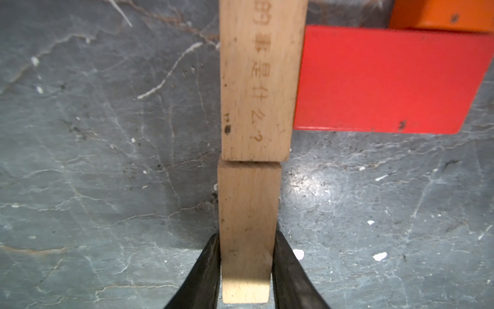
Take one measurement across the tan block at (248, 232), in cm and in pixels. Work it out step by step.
Actual size ≈ 2.5 cm
Opposite edges: (219, 230), (275, 234)
Size in the image = √((275 − 219)² + (234 − 230)²) = 56 px
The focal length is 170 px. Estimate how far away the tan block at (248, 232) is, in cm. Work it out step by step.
Distance from the camera = focal length × actual size ÷ size in the image = 170 × 2.5 ÷ 56 = 7.6 cm
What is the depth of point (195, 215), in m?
0.089
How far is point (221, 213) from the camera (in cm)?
7.3
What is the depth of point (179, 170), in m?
0.080
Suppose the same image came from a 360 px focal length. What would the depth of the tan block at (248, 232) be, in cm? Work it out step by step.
Distance from the camera = focal length × actual size ÷ size in the image = 360 × 2.5 ÷ 56 = 16.1 cm
